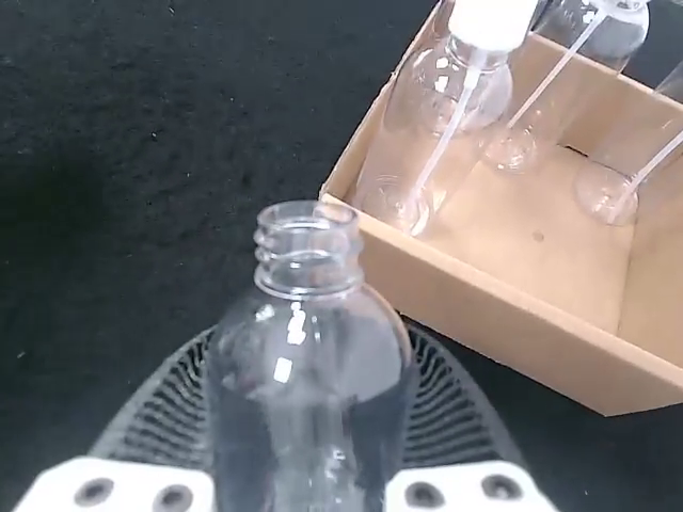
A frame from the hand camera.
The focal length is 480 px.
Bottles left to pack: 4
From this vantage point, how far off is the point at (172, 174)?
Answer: 22.6 centimetres
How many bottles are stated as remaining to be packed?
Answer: 4 bottles
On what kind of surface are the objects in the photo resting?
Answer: They are resting on a black surface that appears to be covered in fabric.
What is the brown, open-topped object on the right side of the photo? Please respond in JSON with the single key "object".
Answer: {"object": "cardboard box"}
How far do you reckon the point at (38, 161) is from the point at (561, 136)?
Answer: 26.7 centimetres
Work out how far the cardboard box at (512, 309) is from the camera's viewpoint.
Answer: 17.0 centimetres
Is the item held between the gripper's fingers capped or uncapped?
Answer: It is uncapped, with its threaded neck open.
